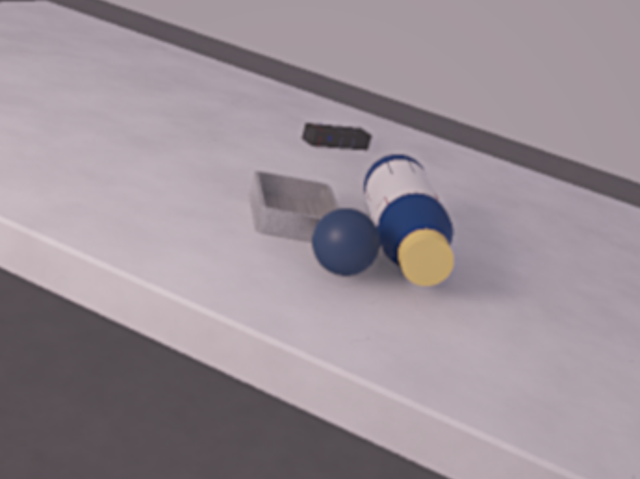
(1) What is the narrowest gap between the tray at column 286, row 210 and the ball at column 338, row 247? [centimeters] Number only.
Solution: 1.7
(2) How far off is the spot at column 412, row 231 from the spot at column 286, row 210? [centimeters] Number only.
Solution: 10.1
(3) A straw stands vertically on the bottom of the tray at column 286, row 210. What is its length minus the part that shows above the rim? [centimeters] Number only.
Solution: 1.4
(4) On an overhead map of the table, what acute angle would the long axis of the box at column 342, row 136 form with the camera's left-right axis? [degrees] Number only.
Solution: 30
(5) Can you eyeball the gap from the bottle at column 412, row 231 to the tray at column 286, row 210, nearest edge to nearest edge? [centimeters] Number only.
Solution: 2.0
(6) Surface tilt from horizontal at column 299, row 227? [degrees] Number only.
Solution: 90
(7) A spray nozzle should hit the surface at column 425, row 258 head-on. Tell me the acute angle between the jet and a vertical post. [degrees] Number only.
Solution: 90
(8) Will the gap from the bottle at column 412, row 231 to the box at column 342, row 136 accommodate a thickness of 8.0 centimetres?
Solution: Yes.
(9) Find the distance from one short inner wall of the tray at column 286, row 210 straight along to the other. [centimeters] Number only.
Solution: 6.4
